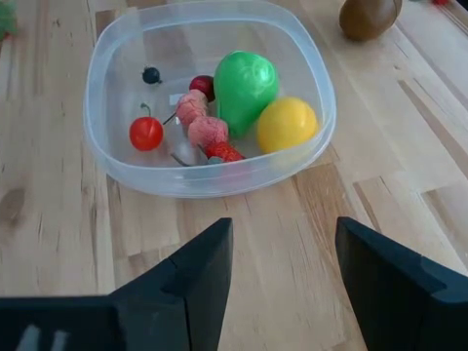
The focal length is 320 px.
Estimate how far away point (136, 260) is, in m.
0.205
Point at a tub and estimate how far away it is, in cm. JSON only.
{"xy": [170, 93], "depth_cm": 27.5}
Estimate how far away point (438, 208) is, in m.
0.233
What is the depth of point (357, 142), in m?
0.261
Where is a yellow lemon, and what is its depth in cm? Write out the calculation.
Position in the image: (286, 123)
Endpoints: (256, 131), (315, 114)
Apparent span = √((315 − 256)² + (131 − 114)²) = 61 px
Actual span ≈ 4.3 cm
Depth = focal length × actual span / apparent span = 320 × 4.3 / 61 = 22.6 cm
